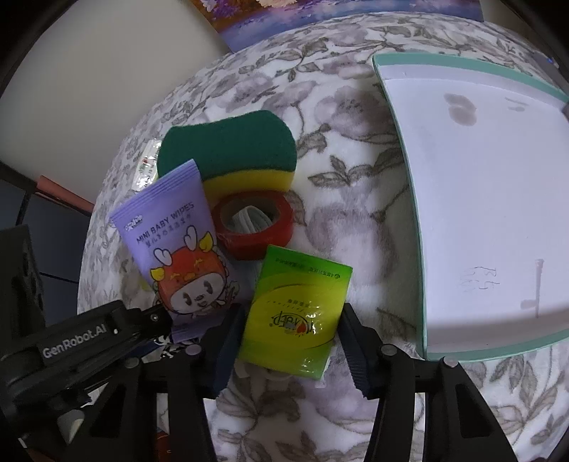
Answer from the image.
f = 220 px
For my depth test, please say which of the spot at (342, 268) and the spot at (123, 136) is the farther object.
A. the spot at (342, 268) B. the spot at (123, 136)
B. the spot at (123, 136)
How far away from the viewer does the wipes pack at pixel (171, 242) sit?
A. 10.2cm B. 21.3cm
A. 10.2cm
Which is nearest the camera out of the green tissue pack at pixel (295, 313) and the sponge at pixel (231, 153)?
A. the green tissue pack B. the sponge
A. the green tissue pack
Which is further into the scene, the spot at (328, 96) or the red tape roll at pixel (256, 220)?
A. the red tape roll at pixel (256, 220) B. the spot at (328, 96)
B. the spot at (328, 96)
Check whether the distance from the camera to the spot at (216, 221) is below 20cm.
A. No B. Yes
B. Yes
